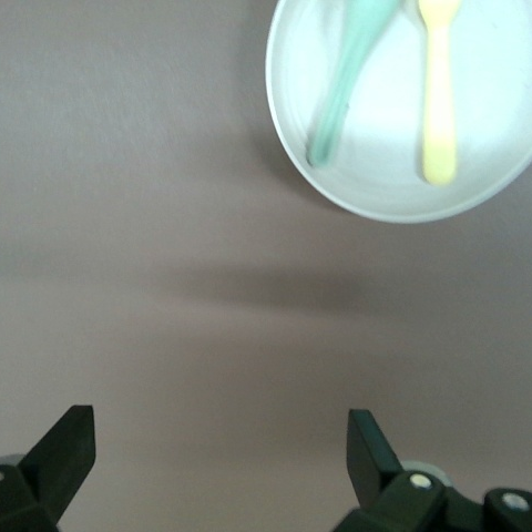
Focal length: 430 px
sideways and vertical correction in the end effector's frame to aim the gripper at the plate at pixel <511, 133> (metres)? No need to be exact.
right by 0.20 m, then up by 0.15 m
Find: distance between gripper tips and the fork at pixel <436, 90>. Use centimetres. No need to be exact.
27 cm
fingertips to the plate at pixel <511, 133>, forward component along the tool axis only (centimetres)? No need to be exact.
15 cm
